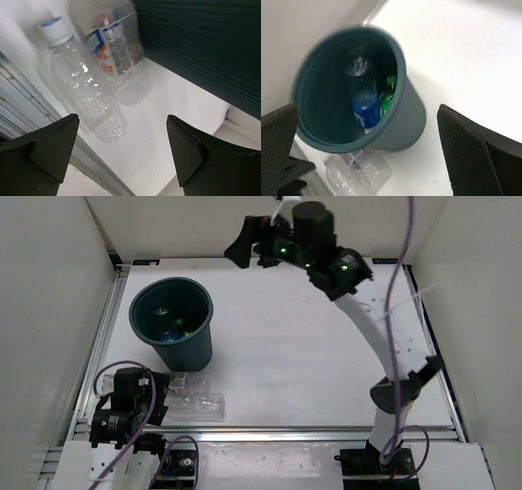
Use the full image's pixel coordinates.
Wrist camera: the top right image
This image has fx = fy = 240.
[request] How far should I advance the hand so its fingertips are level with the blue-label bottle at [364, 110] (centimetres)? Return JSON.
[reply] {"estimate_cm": 20}
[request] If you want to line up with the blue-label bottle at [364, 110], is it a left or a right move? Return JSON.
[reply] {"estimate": "left"}
